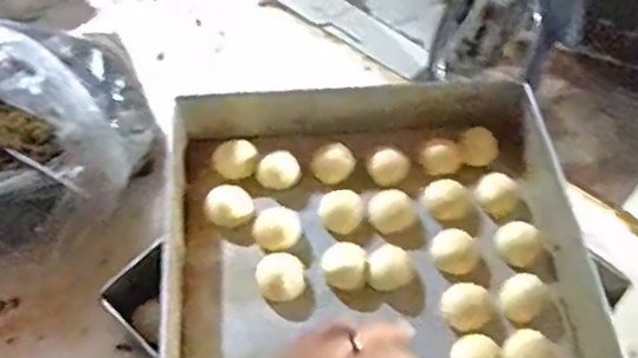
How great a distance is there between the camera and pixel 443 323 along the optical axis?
66.0cm

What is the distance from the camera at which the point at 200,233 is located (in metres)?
0.709

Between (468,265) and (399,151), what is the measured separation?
0.518 ft

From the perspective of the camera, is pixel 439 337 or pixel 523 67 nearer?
pixel 439 337

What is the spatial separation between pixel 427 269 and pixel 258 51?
483mm

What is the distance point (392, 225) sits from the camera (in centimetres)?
73.7

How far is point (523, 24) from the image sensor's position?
2.013 metres

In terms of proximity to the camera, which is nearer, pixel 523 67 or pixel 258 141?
pixel 258 141

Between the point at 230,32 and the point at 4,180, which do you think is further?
the point at 230,32

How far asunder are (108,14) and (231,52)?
0.728 feet

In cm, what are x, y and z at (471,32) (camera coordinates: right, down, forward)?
(46.9, -44.8, 205.2)

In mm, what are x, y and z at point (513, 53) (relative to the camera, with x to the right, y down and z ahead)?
(584, -375, 2007)

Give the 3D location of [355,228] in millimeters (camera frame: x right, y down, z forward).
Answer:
(42, 57, 747)

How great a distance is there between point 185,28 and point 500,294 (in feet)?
2.074

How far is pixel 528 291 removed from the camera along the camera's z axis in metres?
0.682

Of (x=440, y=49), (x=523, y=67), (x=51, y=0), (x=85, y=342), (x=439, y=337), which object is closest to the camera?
(x=439, y=337)

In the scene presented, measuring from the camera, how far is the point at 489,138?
78.4 cm

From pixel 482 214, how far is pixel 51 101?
508mm

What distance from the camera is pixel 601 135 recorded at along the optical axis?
2210mm

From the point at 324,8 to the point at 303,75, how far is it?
65.21 inches

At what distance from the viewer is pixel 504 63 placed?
79.79 inches

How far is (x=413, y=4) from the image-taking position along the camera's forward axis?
8.543 ft

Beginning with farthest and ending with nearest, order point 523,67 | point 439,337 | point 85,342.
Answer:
point 523,67 > point 85,342 > point 439,337
